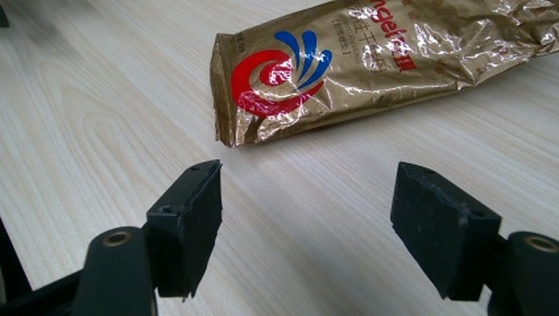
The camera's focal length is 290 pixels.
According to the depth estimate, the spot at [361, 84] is 149 mm from the camera.
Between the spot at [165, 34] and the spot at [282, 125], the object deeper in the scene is the spot at [165, 34].
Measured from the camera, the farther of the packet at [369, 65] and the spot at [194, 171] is the packet at [369, 65].
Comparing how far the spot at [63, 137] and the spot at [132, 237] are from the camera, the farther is the spot at [63, 137].
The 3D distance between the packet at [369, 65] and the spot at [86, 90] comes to 194 mm.
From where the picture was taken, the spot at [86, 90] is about 205 mm away.
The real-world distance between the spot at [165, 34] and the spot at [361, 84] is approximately 161 mm.
